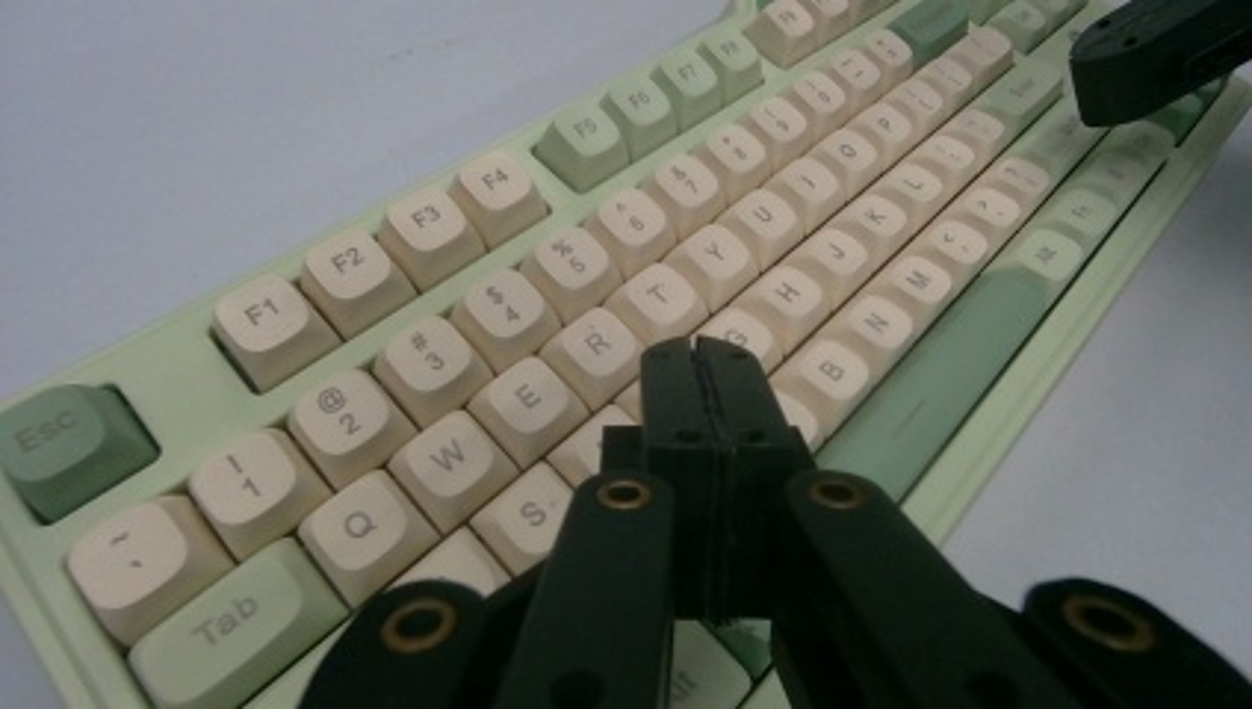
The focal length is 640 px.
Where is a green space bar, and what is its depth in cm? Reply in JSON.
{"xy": [884, 447], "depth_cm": 13.1}
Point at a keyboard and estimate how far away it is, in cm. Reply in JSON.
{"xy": [837, 196], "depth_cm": 16.9}
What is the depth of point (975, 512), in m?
0.155
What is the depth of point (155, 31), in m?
0.228
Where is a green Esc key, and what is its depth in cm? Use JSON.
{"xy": [75, 444], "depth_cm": 10.7}
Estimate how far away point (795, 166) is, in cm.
17.0
